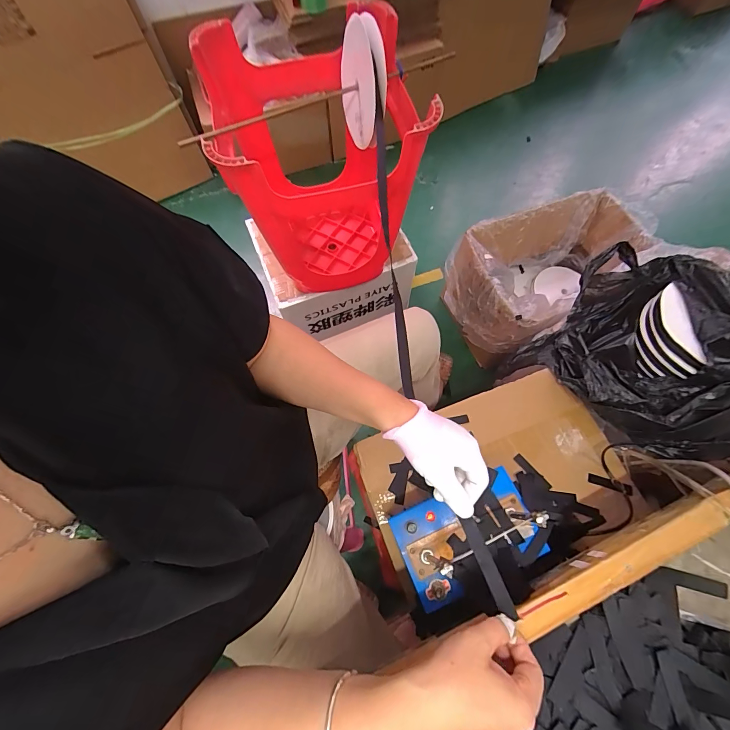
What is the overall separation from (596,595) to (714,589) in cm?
13.6

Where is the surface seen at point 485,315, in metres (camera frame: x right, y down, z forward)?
(0.348, -0.144, 0.980)

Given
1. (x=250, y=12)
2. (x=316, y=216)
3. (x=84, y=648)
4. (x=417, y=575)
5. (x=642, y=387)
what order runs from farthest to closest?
(x=250, y=12), (x=316, y=216), (x=642, y=387), (x=417, y=575), (x=84, y=648)

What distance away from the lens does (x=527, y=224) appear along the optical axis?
100.6 cm

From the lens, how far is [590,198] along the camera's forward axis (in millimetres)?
1015

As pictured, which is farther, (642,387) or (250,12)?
(250,12)

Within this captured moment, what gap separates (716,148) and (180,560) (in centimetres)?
247.0

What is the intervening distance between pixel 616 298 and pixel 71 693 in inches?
35.84

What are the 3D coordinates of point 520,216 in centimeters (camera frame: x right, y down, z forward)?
(44.9, -42.9, 98.5)

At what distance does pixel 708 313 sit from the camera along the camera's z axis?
570 mm

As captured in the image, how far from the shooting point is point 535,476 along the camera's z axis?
57.3cm

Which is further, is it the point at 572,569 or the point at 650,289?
the point at 650,289

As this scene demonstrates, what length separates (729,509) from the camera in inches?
14.38

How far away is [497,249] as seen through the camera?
104.2 cm

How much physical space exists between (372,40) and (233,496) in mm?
706

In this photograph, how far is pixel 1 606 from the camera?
0.15 m

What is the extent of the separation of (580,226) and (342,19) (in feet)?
2.95

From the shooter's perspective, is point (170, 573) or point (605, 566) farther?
point (605, 566)

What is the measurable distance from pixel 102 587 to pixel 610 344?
78.9 cm

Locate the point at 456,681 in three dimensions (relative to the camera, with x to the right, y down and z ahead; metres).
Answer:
(0.070, 0.244, 0.261)

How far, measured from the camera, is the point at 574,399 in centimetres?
63.1

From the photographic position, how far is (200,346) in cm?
23.8

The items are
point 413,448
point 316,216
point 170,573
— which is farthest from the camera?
point 316,216
